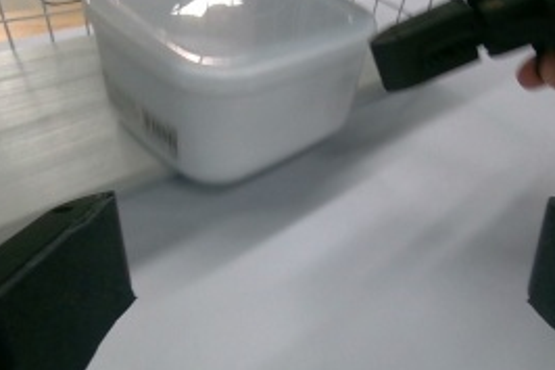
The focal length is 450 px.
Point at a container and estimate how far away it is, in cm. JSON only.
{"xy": [222, 70], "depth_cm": 18.3}
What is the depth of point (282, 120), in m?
0.219
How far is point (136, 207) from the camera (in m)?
0.228
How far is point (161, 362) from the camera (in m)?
0.174
